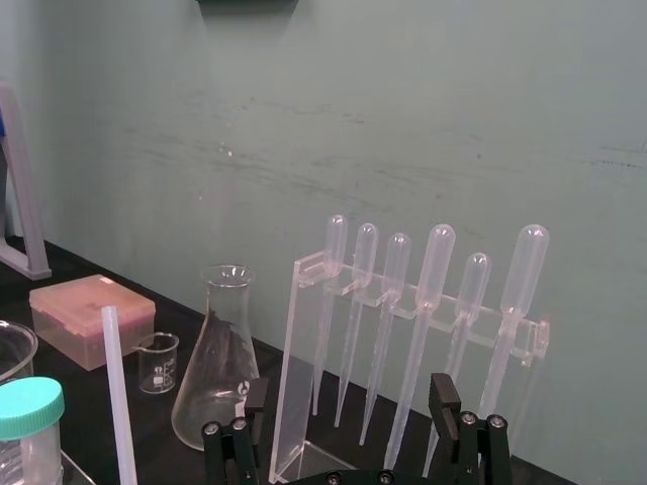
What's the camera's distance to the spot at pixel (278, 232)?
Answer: 81.2 cm
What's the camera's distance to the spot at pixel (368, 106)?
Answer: 66.1 cm
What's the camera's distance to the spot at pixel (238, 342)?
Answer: 33.4 cm
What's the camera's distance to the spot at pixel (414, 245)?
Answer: 66.5 cm
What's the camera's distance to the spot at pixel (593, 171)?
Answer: 51.5 cm
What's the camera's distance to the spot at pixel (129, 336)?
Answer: 45.2 cm
